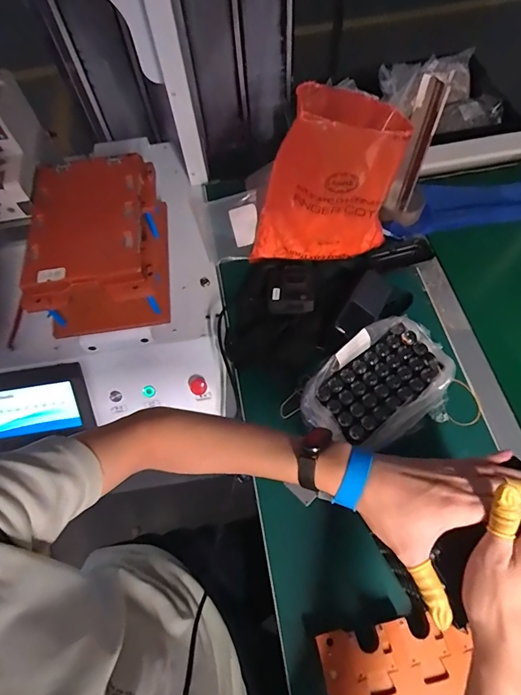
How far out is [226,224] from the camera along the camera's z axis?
76.5cm

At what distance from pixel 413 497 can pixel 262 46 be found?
142.6cm

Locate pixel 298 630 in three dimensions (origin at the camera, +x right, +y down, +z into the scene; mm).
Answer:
(46, 346, 494)

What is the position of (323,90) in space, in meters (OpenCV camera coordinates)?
(0.094, -0.381, 0.600)

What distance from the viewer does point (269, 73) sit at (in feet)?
4.399

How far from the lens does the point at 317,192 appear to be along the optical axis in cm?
60.0

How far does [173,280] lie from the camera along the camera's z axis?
2.461 feet

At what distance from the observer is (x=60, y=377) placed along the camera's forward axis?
685 mm

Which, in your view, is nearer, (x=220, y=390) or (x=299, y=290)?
(x=299, y=290)

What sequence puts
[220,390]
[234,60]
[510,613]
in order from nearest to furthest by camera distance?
[510,613]
[220,390]
[234,60]

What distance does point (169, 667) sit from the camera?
1.383 feet

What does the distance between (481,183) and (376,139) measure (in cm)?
41.5

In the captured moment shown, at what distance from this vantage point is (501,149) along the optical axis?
86.7 centimetres

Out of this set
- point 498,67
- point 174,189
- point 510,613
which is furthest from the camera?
point 498,67

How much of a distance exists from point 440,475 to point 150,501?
961 mm

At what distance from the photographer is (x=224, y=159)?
1.632m

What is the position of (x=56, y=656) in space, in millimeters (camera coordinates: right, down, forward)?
(-134, 203, 266)

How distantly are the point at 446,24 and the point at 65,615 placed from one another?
197.1 centimetres

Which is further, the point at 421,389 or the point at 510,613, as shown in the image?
the point at 421,389

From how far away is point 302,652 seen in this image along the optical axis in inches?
19.01

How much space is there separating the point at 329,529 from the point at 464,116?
106.7 centimetres

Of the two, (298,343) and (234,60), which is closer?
(298,343)

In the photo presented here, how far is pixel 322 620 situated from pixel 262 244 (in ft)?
1.851
